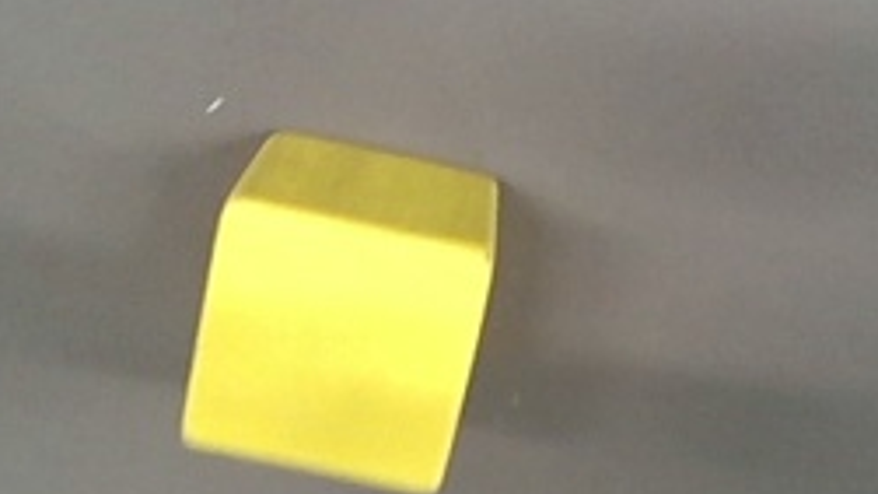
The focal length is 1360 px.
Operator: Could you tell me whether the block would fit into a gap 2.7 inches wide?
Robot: Yes.
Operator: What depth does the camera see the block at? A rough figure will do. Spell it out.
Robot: Ten inches.
